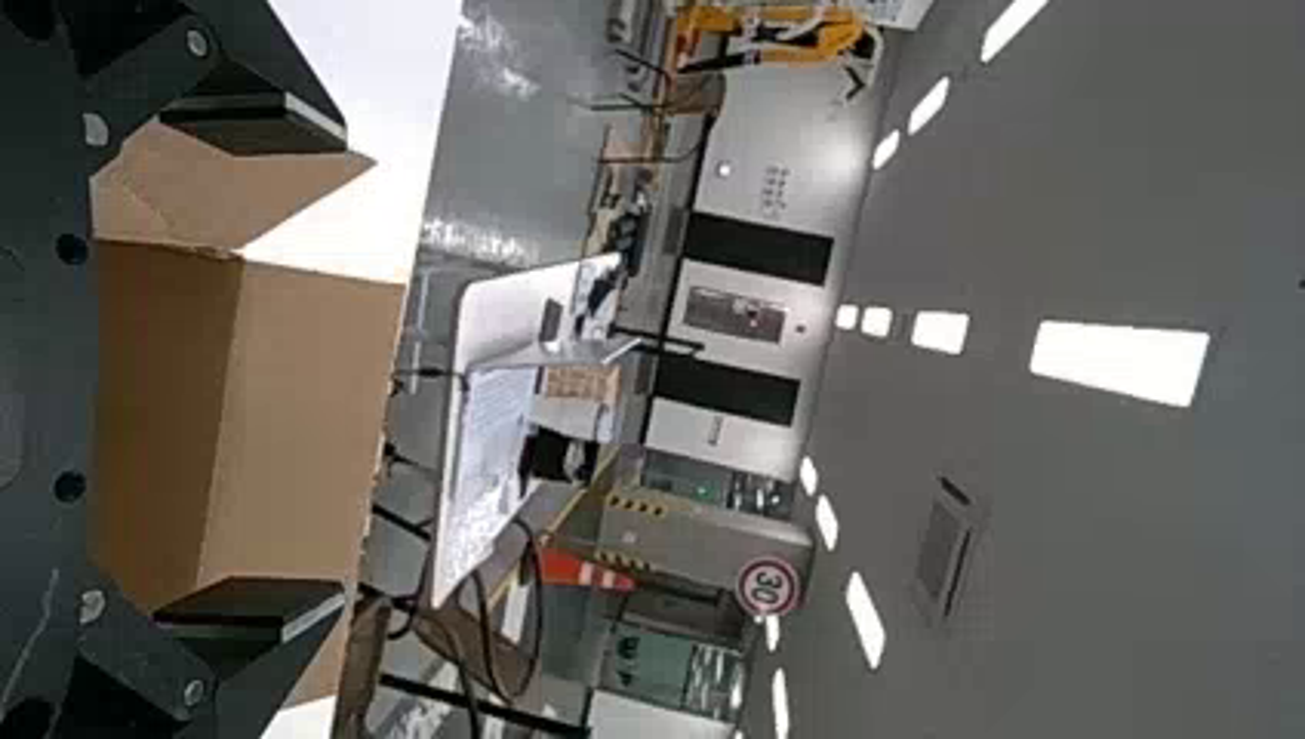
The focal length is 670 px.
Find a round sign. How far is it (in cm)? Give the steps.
Pixel: (767, 586)
Endpoints: (737, 586), (798, 586)
Size in pixels = 798 − 737 = 61 px
Physical size ≈ 45.3 cm
Depth = focal length × physical size / size in pixels = 670 × 45.3 / 61 = 497.6 cm
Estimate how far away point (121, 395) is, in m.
0.273
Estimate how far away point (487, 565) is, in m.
4.441
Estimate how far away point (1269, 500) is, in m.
1.872
